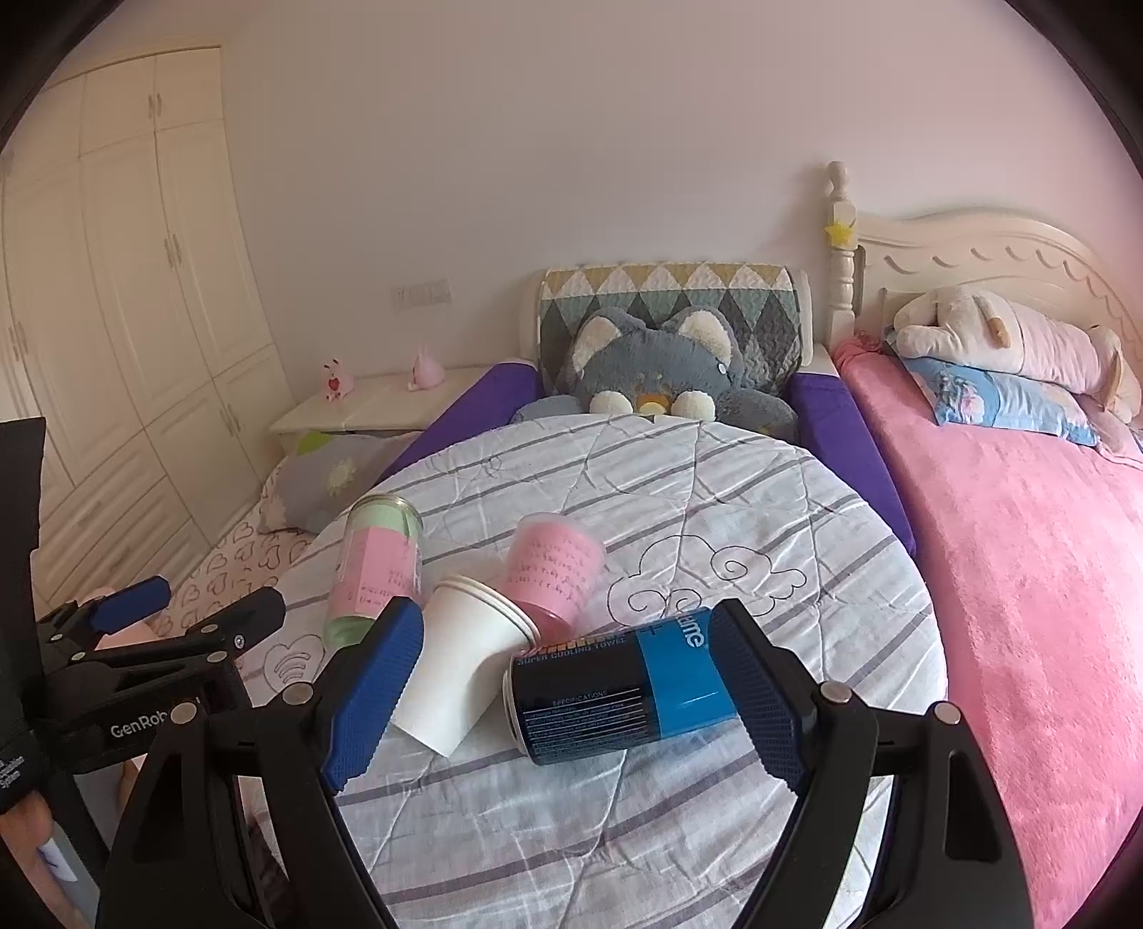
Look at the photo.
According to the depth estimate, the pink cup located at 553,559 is 27.1cm from the camera.
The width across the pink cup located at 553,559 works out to 5.7cm.
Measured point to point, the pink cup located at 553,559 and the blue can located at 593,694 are 9.9cm apart.
